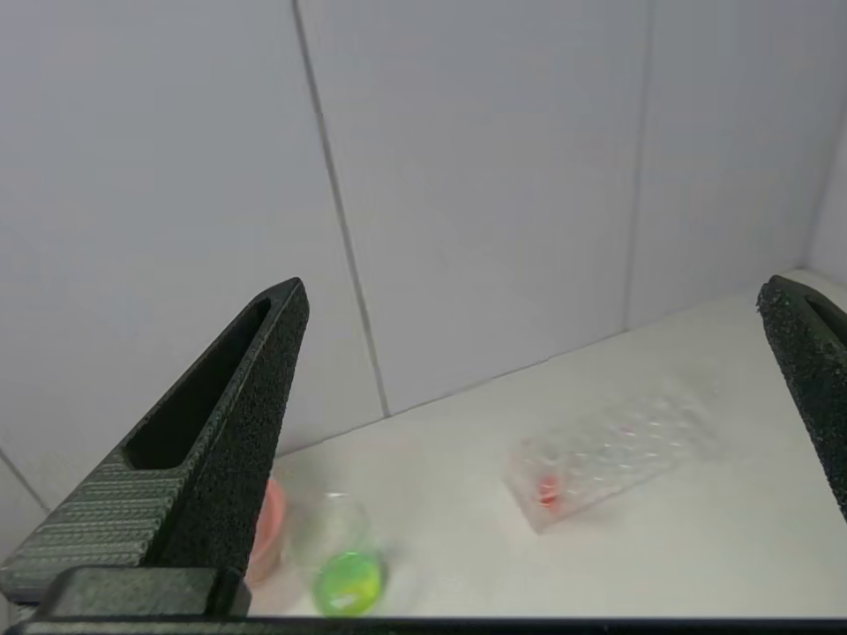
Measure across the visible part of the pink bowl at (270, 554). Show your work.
Physical span ≈ 10.4 cm
Edge pixels: (260, 581), (279, 485)
Span in pixels = √((279 − 260)² + (581 − 485)²) = 98 px
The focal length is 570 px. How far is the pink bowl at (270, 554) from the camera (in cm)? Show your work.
Distance from the camera = focal length × physical span ÷ span in pixels = 570 × 10.4 ÷ 98 = 60.5 cm
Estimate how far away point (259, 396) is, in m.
0.097
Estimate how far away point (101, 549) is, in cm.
6.4
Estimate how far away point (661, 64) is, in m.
0.685
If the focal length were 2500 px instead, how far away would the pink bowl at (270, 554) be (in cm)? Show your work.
Distance from the camera = focal length × physical span ÷ span in pixels = 2500 × 10.4 ÷ 98 = 265.3 cm
